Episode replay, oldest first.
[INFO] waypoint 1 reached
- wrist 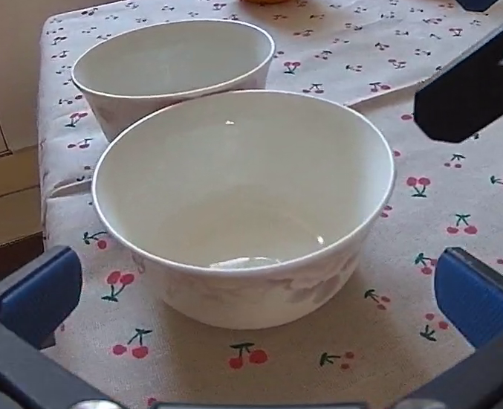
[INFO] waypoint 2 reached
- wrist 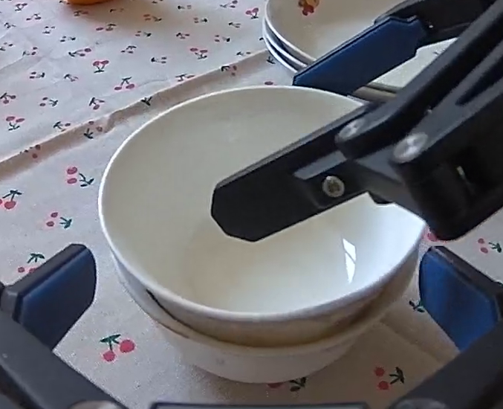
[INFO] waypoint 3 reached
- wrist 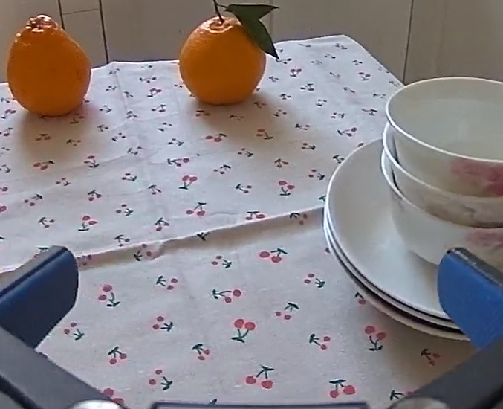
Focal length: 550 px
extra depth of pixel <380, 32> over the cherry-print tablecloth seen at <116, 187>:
35 inches.
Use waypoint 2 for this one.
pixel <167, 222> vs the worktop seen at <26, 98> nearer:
Pixel <167, 222>.
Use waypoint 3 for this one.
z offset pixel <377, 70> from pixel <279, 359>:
11 inches.
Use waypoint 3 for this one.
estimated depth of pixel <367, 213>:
15 inches.
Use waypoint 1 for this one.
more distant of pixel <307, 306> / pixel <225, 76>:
Pixel <225, 76>.
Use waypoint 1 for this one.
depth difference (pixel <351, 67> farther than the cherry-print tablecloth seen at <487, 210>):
5 inches.
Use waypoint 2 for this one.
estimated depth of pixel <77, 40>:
16 inches.
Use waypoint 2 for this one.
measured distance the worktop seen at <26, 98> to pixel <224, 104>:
8 inches.
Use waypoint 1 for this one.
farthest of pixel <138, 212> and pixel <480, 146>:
Pixel <480, 146>.
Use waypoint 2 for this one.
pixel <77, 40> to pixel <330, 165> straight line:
14 inches.
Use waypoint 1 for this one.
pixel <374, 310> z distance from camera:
8 inches.
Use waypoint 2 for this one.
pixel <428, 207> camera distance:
4 inches.
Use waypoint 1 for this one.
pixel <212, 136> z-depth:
10 inches.
